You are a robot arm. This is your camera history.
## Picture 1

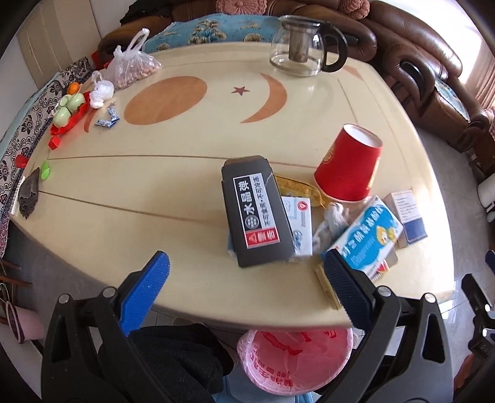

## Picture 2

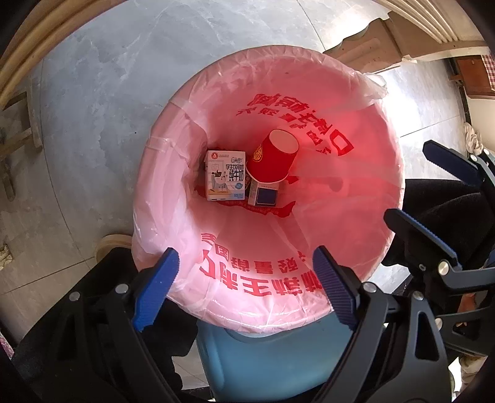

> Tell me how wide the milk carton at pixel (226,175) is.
Maybe 6.8 cm.
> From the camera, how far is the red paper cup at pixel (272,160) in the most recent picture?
It's about 30.6 cm away.
